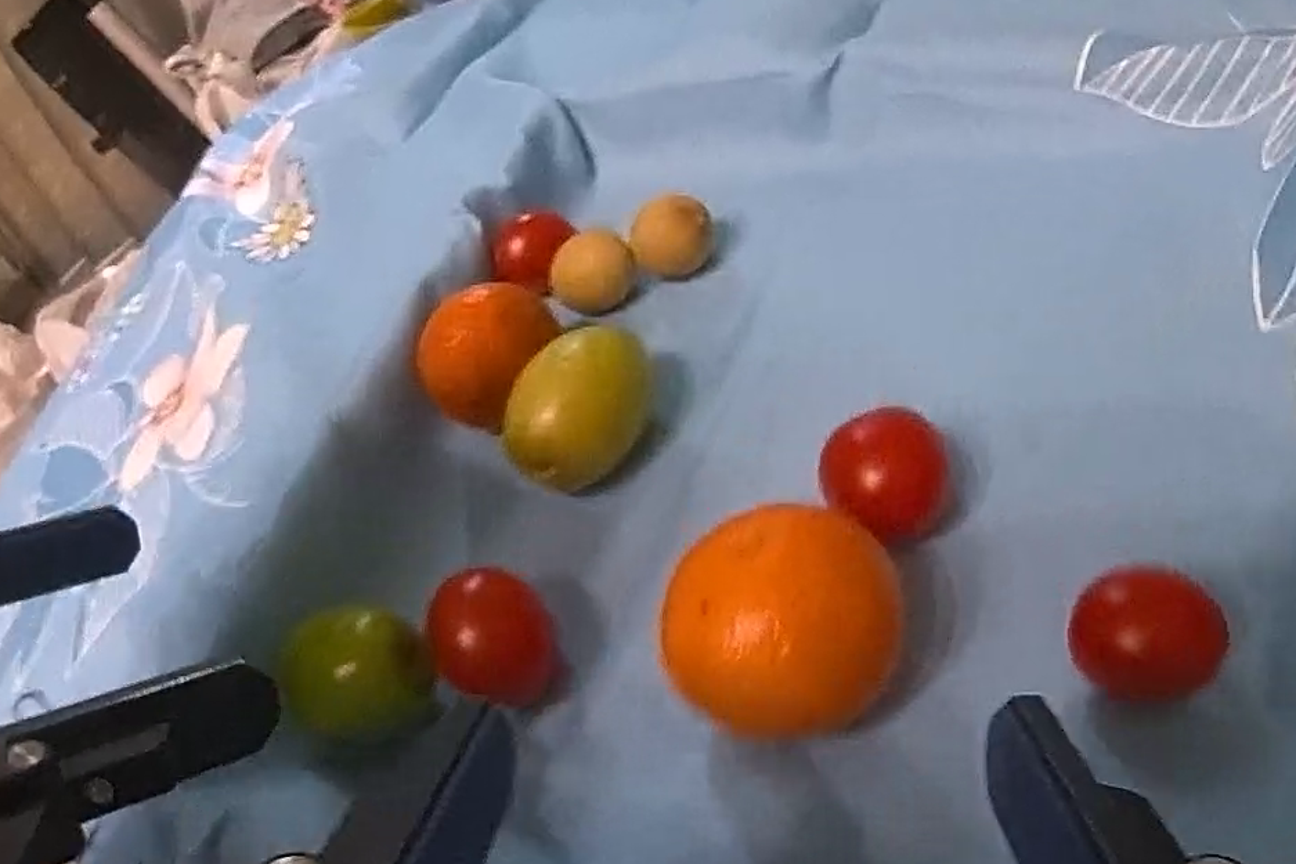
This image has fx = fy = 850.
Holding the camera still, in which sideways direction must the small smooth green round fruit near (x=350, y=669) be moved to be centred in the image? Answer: right
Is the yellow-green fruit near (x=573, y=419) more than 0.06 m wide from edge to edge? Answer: no
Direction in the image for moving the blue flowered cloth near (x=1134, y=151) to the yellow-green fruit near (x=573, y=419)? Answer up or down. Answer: down
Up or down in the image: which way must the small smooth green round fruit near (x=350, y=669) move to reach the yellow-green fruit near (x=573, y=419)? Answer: up
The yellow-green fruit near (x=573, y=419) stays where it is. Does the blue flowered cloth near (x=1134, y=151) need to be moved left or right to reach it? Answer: left
